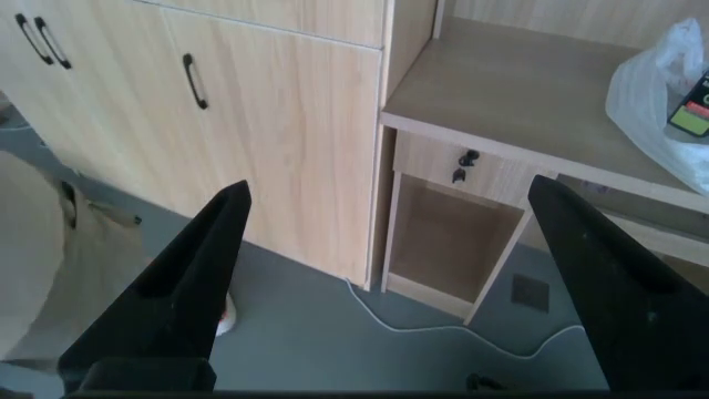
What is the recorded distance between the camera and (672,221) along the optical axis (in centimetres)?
57.8

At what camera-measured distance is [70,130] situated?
3.441 ft

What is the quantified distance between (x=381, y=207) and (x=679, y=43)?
22.87 inches

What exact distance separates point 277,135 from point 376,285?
0.557 metres

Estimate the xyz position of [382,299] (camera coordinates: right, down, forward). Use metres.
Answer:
(0.092, 0.270, 1.056)

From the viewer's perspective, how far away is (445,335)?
993 millimetres

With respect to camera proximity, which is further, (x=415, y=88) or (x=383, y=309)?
(x=383, y=309)

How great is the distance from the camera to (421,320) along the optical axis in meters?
1.019

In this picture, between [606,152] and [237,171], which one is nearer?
[606,152]

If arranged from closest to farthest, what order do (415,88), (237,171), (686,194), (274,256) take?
1. (686,194)
2. (415,88)
3. (237,171)
4. (274,256)

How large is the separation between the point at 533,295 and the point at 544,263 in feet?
0.414

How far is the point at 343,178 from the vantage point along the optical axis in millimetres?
752

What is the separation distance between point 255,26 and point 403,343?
82.7 cm

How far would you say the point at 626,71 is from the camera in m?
0.594

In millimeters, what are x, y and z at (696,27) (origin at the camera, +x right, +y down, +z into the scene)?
(559, -292, 582)

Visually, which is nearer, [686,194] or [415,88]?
[686,194]

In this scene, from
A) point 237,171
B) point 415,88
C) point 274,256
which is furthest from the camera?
point 274,256

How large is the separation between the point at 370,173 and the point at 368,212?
0.378 ft

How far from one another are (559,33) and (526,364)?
31.77 inches

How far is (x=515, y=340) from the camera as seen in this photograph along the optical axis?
0.983 metres

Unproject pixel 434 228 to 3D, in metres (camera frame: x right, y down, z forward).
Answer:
(0.250, 0.065, 1.084)

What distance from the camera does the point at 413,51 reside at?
684 mm

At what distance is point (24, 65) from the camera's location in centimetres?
90.8
